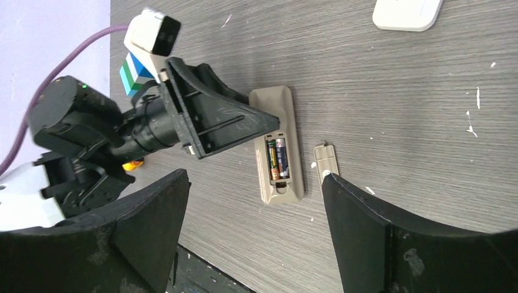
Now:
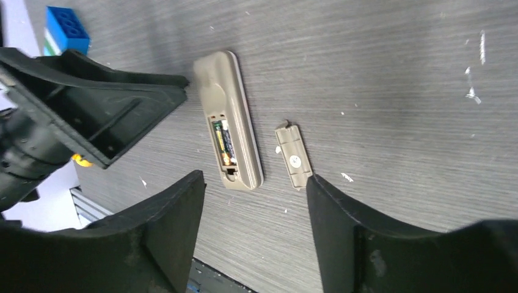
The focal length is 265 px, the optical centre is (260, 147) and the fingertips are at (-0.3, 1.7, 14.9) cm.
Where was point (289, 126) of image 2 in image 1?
[326, 145]
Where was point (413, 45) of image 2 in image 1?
[429, 92]
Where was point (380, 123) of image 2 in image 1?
[400, 147]
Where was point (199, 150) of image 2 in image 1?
[241, 162]
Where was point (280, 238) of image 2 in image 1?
[303, 245]
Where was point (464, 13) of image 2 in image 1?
[465, 74]
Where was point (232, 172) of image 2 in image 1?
[282, 186]
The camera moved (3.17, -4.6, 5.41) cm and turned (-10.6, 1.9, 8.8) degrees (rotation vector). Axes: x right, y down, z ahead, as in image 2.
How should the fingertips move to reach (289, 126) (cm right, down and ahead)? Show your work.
In image 1: (326, 145)
Lens distortion: small
With the camera's turn undone = (326, 145) rotated by (10.6, -1.9, -8.8) degrees = (313, 86)
Parallax in y = 86 − 126 = -40 px
Pixels from centre = 86 − 147 = -61 px
Depth = (focal length × move down − pixels from centre × move ahead) ÷ parallax = (265 × (-4.6) − (-61) × 5.41) ÷ (-40) = (-1219 − (-330.01)) ÷ (-40) = -888.99 ÷ (-40) = 22.2 cm
Right of the camera = (x − centre x) × depth ÷ focal length = (289 − 260) × 22.2 ÷ 265 = 2.4 cm
Down from the camera = (y − centre y) × depth ÷ focal length = (126 − 147) × 22.2 ÷ 265 = -1.8 cm
Offset = (right, down, depth) − fingertips = (2.4, -1.8, 22.2) − (-0.3, 1.7, 14.9) = (2.7, -3.5, 7.3) cm
Would the fingertips close on that exact spot? no
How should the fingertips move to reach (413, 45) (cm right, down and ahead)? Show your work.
In image 1: (429, 92)
Lens distortion: small
With the camera's turn undone = (429, 92) rotated by (10.6, -1.9, -8.8) degrees = (413, 14)
Parallax in y = 14 − 45 = -31 px
Pixels from centre = 14 − 147 = -133 px
Depth = (focal length × move down − pixels from centre × move ahead) ÷ parallax = (265 × (-4.6) − (-133) × 5.41) ÷ (-31) = (-1219 − (-719.53)) ÷ (-31) = -499.47 ÷ (-31) = 16.1 cm
Right of the camera = (x − centre x) × depth ÷ focal length = (413 − 260) × 16.1 ÷ 265 = 9.3 cm
Down from the camera = (y − centre y) × depth ÷ focal length = (45 − 147) × 16.1 ÷ 265 = -6.2 cm
Offset = (right, down, depth) − fingertips = (9.3, -6.2, 16.1) − (-0.3, 1.7, 14.9) = (9.6, -7.9, 1.2) cm
Would the fingertips close on that exact spot? no
